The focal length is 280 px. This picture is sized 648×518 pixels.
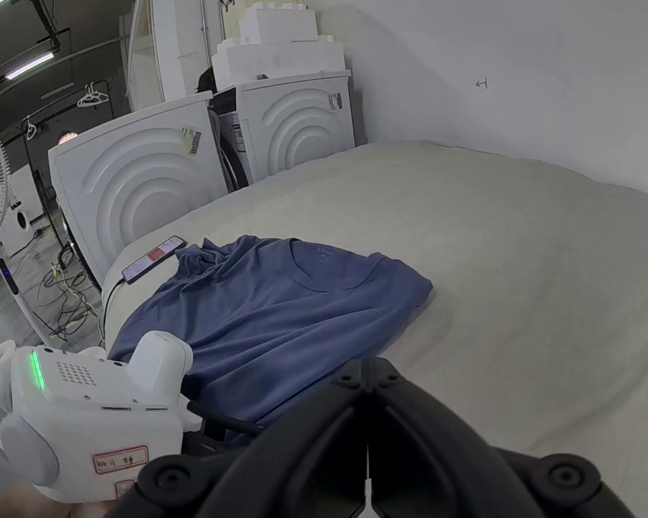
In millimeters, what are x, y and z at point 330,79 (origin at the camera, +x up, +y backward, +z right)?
(778, -1079, 4)

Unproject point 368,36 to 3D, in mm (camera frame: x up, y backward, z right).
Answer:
(1045, -1055, 172)

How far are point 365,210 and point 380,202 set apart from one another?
47 millimetres

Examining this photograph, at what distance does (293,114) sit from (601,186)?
3.638 ft

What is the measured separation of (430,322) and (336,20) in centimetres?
154.9

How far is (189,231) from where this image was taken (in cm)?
66.5

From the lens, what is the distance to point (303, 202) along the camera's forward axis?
66.4cm

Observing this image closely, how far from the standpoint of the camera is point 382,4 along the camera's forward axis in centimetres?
90.4

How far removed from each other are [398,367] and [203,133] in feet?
3.038

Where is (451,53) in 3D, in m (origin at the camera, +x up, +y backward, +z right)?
(0.792, -0.822, 0.463)

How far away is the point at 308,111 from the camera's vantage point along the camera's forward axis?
1074 mm

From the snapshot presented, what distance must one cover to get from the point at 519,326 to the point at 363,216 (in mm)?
356

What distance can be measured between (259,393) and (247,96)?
0.966 meters

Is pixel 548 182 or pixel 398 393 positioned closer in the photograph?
pixel 398 393

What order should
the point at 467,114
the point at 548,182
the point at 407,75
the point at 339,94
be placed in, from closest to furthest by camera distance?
1. the point at 548,182
2. the point at 467,114
3. the point at 407,75
4. the point at 339,94

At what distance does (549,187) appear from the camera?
1.741ft

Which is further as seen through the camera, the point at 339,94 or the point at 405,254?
the point at 339,94

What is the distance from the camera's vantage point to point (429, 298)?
33.0 centimetres

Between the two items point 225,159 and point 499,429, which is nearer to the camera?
point 499,429

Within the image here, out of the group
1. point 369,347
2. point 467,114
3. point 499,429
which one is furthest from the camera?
point 467,114

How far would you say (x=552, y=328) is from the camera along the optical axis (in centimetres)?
23.8

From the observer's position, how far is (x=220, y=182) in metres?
0.955

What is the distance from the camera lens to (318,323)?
1.052ft
